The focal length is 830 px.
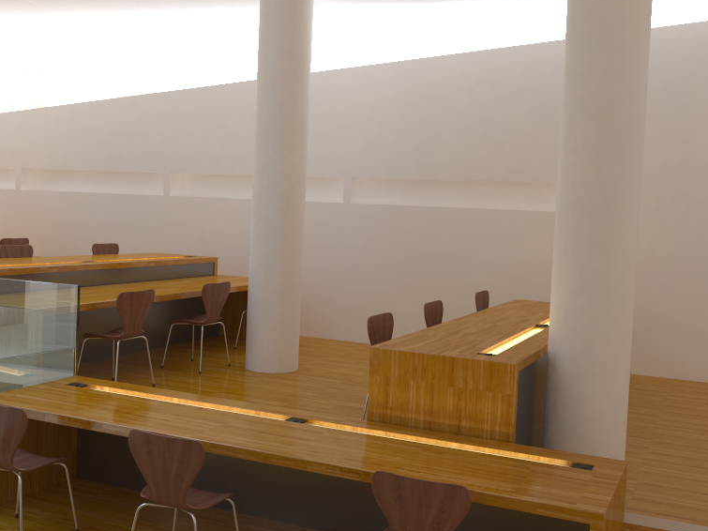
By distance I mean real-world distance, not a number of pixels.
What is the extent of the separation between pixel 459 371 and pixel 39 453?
2.46 metres

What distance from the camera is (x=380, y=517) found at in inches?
166

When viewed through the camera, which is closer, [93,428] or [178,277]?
[93,428]

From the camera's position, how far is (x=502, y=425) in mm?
3995

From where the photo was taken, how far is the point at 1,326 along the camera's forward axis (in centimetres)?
523

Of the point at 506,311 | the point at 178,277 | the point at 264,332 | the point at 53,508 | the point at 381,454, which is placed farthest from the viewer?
the point at 178,277

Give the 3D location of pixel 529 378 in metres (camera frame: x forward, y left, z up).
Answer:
(4.29, -0.90, -0.58)

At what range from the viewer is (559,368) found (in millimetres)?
4326

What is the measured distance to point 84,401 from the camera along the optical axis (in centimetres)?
441

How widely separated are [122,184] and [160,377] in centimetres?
414

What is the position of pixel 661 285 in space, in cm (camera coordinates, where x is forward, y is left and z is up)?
(711, -263, -17)

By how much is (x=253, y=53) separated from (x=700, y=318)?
16.9 ft

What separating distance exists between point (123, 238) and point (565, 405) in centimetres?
644

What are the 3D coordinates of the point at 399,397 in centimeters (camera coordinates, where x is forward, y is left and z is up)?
(421, -23, -66)

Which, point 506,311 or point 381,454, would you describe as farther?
point 506,311

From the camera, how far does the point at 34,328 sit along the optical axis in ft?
16.9

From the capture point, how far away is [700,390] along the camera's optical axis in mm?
6635

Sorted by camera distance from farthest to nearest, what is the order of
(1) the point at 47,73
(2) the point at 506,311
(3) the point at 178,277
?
(1) the point at 47,73
(3) the point at 178,277
(2) the point at 506,311

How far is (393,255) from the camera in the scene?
320 inches

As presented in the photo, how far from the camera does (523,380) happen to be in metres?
4.16

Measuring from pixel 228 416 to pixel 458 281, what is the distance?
4020mm

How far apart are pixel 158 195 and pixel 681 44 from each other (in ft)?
18.2

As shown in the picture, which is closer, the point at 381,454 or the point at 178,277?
the point at 381,454
